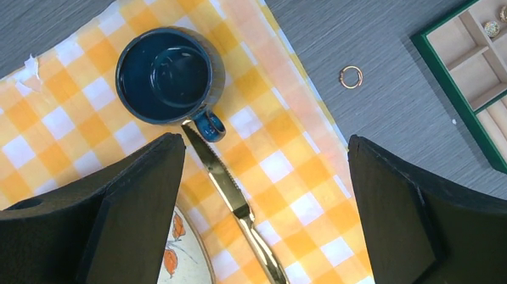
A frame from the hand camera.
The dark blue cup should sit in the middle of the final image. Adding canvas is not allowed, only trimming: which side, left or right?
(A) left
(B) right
(B)

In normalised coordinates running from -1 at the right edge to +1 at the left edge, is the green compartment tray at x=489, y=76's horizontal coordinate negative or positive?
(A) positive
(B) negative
(B)

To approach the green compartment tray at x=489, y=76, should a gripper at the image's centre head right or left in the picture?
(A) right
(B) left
(A)

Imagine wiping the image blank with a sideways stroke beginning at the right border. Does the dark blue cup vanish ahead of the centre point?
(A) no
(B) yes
(A)

